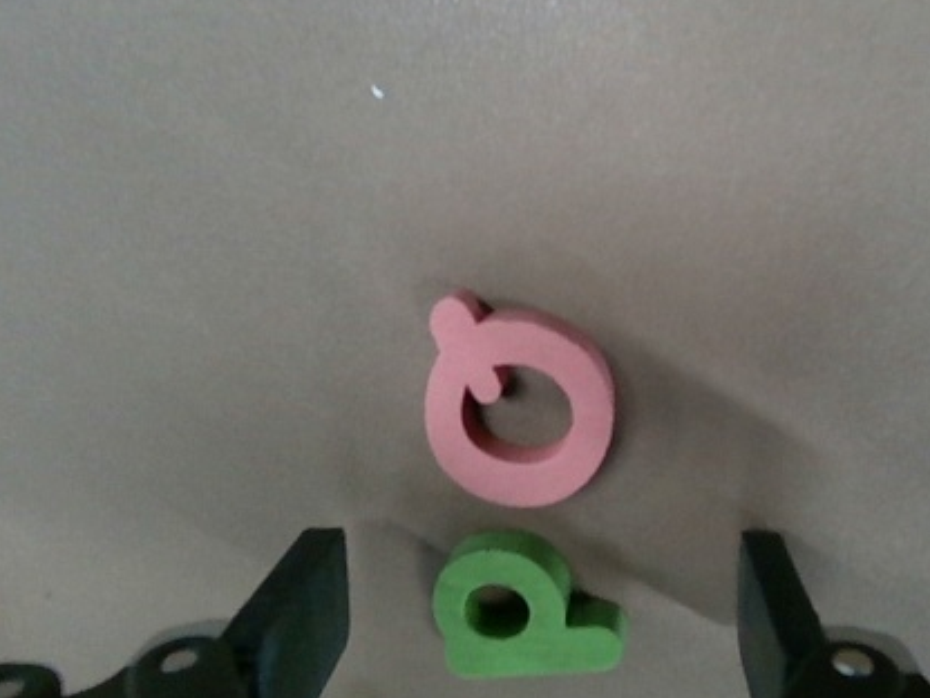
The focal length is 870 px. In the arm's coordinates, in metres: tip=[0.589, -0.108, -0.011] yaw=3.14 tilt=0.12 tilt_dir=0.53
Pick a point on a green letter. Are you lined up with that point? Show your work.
Green letter: pixel (522, 607)
Going straight down, the gripper lands at: (540, 597)
Gap right in the picture: about -0.003 m
Gap up in the picture: about 0.000 m
Picture right, in the arm's axes = (cos(yaw), sin(yaw)) = (cos(3.14), sin(3.14)) = (-1.000, 0.002)
Picture up, in the arm's axes = (-sin(yaw), cos(yaw)) = (-0.002, -1.000)
Move = gap right * picture right + gap up * picture up = -0.003 * (-1.000, 0.002) + 0.000 * (-0.002, -1.000) = (0.003, 0.000) m
New position = tip + move = (0.589, -0.108) + (0.003, 0.000) = (0.592, -0.108) m
Distance to move = sqrt(0.003^2 + 0.000^2) = 0.003 m
Lined up (within 0.02 m)? 0.003 < 0.02, so yes
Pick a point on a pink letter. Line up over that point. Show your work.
Pink letter: pixel (522, 406)
Going straight down, the gripper lands at: (540, 597)
Gap right in the picture: about -0.002 m
Gap up in the picture: about 0.039 m
Picture right, in the arm's axes = (cos(yaw), sin(yaw)) = (cos(3.14), sin(3.14)) = (-1.000, 0.002)
Picture up, in the arm's axes = (-sin(yaw), cos(yaw)) = (-0.002, -1.000)
Move = gap right * picture right + gap up * picture up = -0.002 * (-1.000, 0.002) + 0.039 * (-0.002, -1.000) = (0.002, -0.039) m
New position = tip + move = (0.589, -0.108) + (0.002, -0.039) = (0.591, -0.147) m
Distance to move = sqrt(0.002^2 + (-0.039)^2) = 0.039 m
Lined up already (within 0.02 m)? 0.039 >= 0.02, so no
